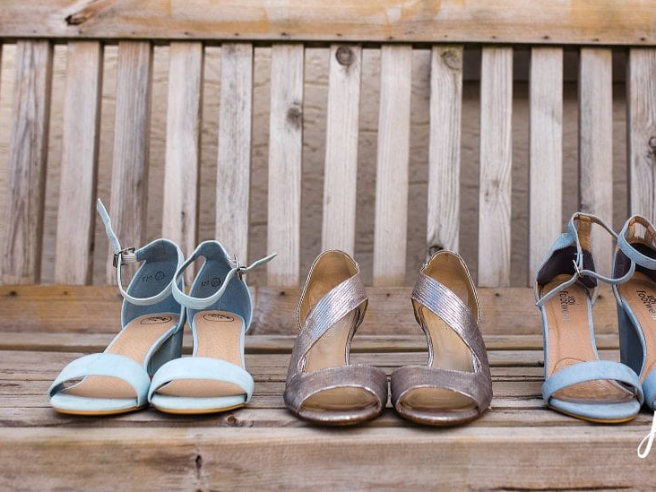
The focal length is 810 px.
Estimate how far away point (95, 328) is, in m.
0.929
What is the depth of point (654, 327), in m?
0.765
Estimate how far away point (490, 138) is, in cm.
96.1
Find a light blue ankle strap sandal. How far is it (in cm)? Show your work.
Location: (133, 340)
Edge pixels: (95, 415), (170, 240)
Size in the image = sqrt((170 - 95)^2 + (415 - 240)^2) = 190 px
True size: about 17.3 cm
Distance from the camera = focal length * true size / size in the image = 810 * 17.3 / 190 = 73.8 cm
